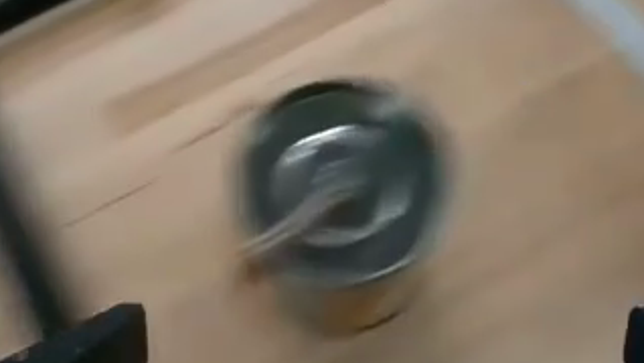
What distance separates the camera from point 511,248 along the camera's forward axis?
304 mm

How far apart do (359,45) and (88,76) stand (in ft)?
0.472

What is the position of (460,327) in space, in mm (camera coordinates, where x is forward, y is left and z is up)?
(291, -62, -66)

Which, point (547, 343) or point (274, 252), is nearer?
point (274, 252)

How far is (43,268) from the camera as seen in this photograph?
30.1 cm

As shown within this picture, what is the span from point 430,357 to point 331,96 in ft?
0.417

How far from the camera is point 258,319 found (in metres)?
0.296

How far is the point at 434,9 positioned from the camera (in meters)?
0.358

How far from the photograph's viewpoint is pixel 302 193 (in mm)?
224

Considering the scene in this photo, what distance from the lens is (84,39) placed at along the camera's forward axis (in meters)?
0.359

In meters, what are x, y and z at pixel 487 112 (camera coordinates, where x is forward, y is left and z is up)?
(0.332, -0.083, 0.034)

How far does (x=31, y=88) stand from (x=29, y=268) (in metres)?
0.104

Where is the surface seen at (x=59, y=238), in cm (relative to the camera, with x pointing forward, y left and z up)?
(31.6, 12.7, -2.8)

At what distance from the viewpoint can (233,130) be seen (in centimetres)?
33.4

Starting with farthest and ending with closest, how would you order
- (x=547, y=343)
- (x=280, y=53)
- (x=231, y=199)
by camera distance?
(x=280, y=53) > (x=231, y=199) > (x=547, y=343)

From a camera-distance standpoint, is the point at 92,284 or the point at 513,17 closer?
the point at 92,284

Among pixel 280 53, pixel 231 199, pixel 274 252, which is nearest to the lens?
pixel 274 252

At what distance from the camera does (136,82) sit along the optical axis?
34.8 cm

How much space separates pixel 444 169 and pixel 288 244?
0.061m

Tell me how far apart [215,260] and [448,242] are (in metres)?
0.110

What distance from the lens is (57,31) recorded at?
14.25 inches

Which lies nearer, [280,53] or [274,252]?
[274,252]

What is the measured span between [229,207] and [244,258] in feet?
0.088
